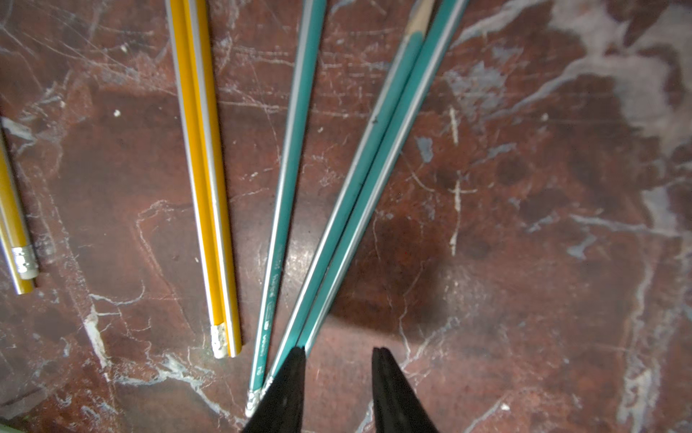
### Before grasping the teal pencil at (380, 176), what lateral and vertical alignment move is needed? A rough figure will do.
Slide 2 cm to the right and 6 cm up.

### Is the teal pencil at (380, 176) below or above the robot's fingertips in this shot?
In the shot, the teal pencil at (380, 176) is above the robot's fingertips.

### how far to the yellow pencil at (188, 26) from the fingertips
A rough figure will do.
About 13 cm straight-line.

